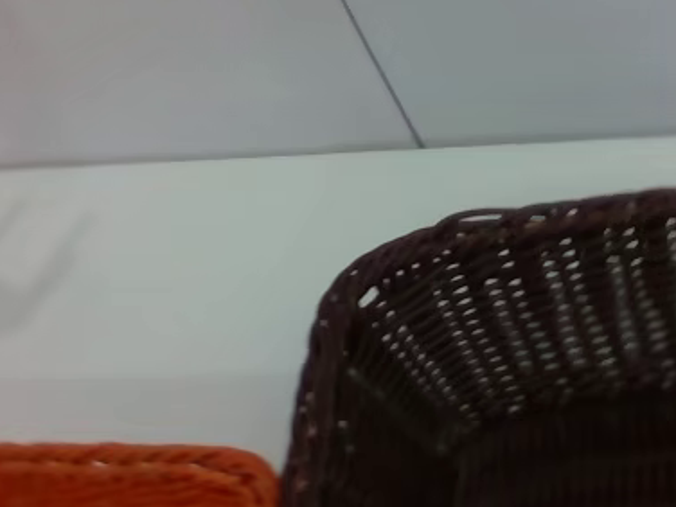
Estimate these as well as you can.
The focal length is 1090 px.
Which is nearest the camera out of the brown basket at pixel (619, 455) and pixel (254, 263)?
brown basket at pixel (619, 455)
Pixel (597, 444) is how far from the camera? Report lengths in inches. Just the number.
17.0
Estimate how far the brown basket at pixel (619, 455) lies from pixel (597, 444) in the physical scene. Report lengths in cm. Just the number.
1.0
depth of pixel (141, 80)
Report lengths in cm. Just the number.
66.0
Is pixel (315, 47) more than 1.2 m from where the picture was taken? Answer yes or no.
No
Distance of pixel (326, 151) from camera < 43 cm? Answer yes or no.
No
